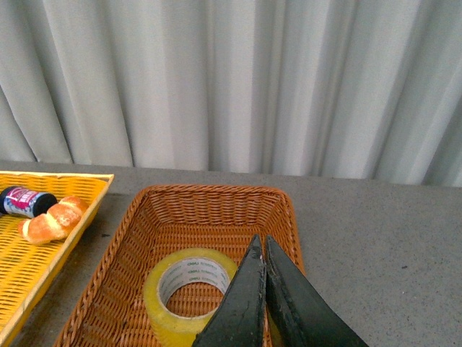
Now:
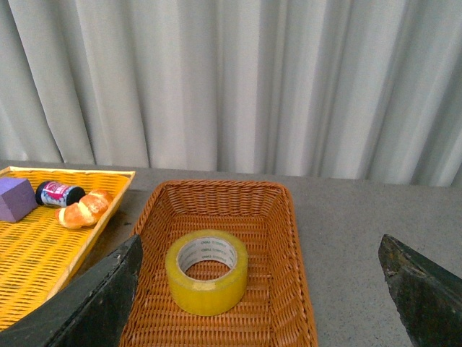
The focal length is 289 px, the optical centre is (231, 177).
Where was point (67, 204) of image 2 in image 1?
[34, 214]
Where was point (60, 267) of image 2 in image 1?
[21, 294]
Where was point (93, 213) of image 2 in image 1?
[63, 226]
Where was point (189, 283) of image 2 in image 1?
[172, 322]
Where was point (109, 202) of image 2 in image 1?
[82, 212]
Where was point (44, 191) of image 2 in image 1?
[7, 198]
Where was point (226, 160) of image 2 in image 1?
[218, 159]
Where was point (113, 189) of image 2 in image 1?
[89, 194]
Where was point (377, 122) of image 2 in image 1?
[386, 117]
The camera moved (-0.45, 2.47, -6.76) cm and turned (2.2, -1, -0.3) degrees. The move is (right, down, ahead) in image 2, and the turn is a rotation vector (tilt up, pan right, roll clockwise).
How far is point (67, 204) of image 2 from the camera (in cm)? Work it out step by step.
Same point in image 1: (34, 214)
Lens distortion: small
With the camera's turn undone = (34, 214) rotated by (-2.2, 1, 0.3) degrees = (40, 224)
Disparity in x = 40 - 67 = -27 px
Pixels from centre = 40 - 231 = -191 px
Depth = (focal length * move right - pixels from centre * move ahead) / disparity = (289 * (-0.45) - (-191) * (-6.76)) / (-27) = (-130.05 - 1291.16) / (-27) = -1421.21 / (-27) = 52.6 cm
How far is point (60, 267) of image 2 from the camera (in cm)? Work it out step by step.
Same point in image 1: (21, 294)
Lens distortion: small
With the camera's turn undone = (21, 294) rotated by (-2.2, 1, 0.3) degrees = (25, 304)
Disparity in y = 304 - 267 = 37 px
Pixels from centre = 304 - 177 = 127 px
Depth = (focal length * move down - pixels from centre * move ahead) / disparity = (289 * 2.47 - 127 * (-6.76)) / 37 = (713.83 - (-858.52)) / 37 = 1572.35 / 37 = 42.5 cm
